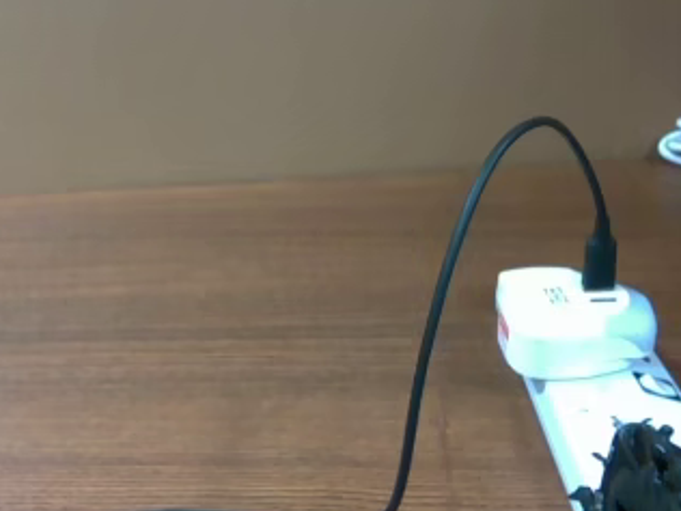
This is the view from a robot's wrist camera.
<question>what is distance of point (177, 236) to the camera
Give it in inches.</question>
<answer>21.3</answer>
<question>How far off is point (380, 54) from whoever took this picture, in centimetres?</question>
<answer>58.1</answer>
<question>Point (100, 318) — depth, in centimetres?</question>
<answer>44.5</answer>
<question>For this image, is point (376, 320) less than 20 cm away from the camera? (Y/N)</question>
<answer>N.</answer>
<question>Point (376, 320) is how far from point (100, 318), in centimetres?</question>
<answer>17.7</answer>
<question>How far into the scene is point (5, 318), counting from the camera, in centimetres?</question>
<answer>44.7</answer>
